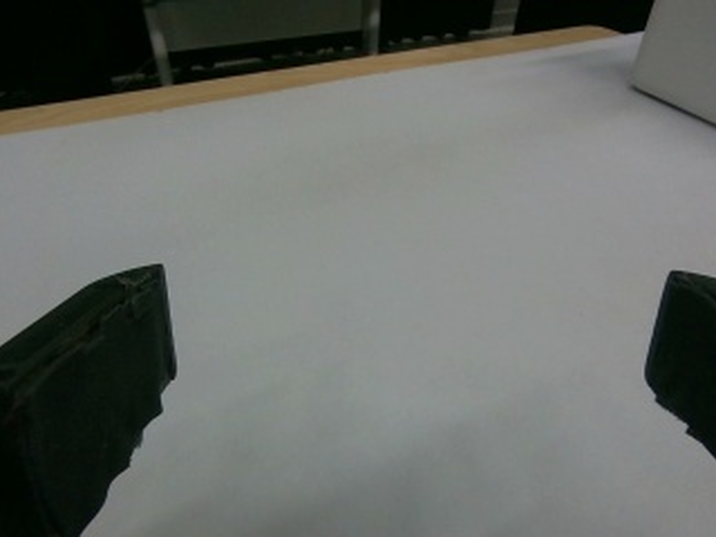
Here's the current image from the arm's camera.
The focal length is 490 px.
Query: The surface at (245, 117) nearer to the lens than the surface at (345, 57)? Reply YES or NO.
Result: YES
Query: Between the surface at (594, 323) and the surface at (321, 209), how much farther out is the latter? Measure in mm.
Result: It's 56 millimetres farther away.
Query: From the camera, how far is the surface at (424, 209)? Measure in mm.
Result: Maybe 277 millimetres.
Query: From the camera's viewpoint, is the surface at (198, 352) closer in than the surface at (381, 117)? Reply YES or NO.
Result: YES
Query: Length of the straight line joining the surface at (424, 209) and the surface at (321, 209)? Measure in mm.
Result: 58 millimetres or so.
